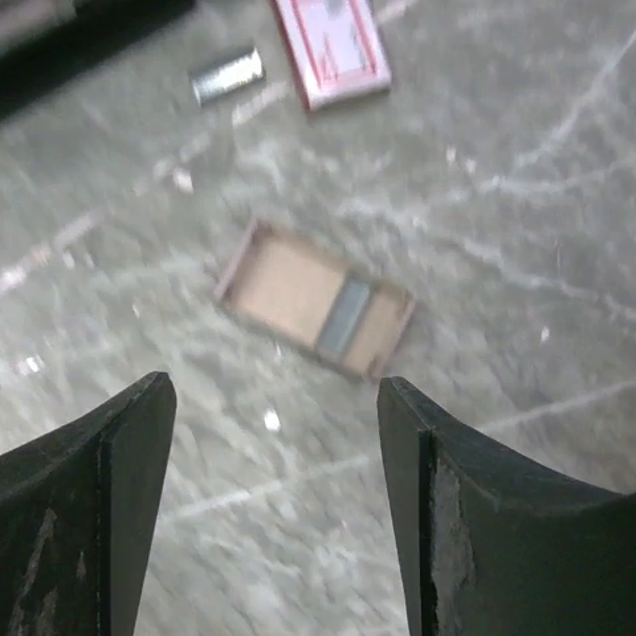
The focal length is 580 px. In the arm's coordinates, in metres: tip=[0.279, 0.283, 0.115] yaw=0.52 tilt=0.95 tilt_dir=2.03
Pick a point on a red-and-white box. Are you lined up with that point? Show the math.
Red-and-white box: at (327, 27)
Going straight down, the gripper lands at: (266, 375)
Offset right in the picture ≈ 0.026 m
Offset up in the picture ≈ 0.151 m
Picture right, in the arm's axes = (cos(yaw), sin(yaw)) = (cos(0.52), sin(0.52)) = (0.868, 0.497)
Picture up, in the arm's axes = (-sin(yaw), cos(yaw)) = (-0.497, 0.868)
Move = offset right × picture right + offset up × picture up = 0.026 × (0.868, 0.497) + 0.151 × (-0.497, 0.868) = (-0.052, 0.144) m
New position = tip + move = (0.279, 0.283) + (-0.052, 0.144) = (0.227, 0.427) m
Length of the move = √((-0.052)² + 0.144²) = 0.153 m
Lined up (within 0.02 m)? 0.153 ≥ 0.02, so no
